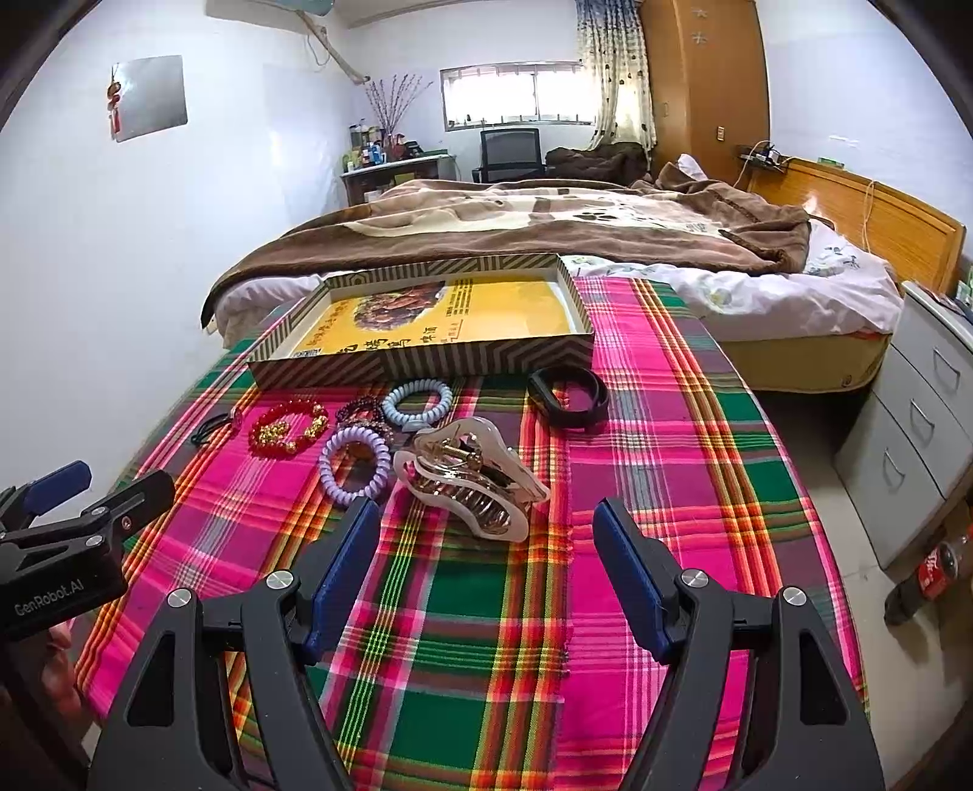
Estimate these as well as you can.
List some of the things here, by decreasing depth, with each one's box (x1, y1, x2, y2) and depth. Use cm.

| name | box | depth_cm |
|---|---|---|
| black office chair | [473, 128, 545, 183] | 224.4 |
| brown blanket | [545, 142, 649, 186] | 196.7 |
| brown blanket | [201, 164, 810, 326] | 107.7 |
| striped cardboard tray | [248, 253, 595, 391] | 31.1 |
| black wristband | [190, 411, 234, 448] | 27.9 |
| black wristband | [528, 364, 609, 428] | 27.1 |
| red bead bracelet | [249, 399, 328, 459] | 27.0 |
| purple coil hair tie | [319, 426, 391, 507] | 23.6 |
| hair claw clip | [393, 417, 550, 542] | 18.9 |

